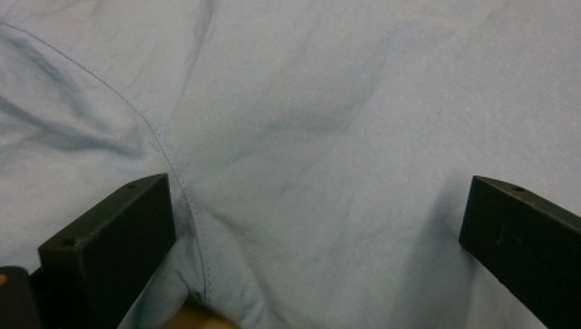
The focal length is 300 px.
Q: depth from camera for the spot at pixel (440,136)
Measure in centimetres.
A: 14.7 centimetres
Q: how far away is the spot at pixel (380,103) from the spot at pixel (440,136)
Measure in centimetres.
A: 3.4 centimetres
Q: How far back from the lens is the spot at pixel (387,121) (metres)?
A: 0.152 metres
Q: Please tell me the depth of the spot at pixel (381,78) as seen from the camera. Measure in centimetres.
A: 16.2 centimetres
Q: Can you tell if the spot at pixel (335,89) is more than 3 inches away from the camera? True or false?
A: true
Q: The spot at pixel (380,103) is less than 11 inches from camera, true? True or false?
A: true
